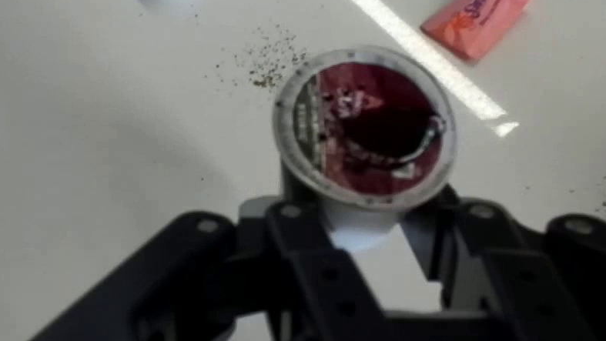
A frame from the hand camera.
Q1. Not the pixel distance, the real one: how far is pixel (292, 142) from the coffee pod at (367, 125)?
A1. About 2.1 centimeters.

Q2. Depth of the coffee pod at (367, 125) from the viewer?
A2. The camera is 15.1 centimeters from the coffee pod at (367, 125).

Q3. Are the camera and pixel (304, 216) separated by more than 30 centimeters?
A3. No

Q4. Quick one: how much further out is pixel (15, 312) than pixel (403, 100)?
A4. Roughly 7.4 centimeters.

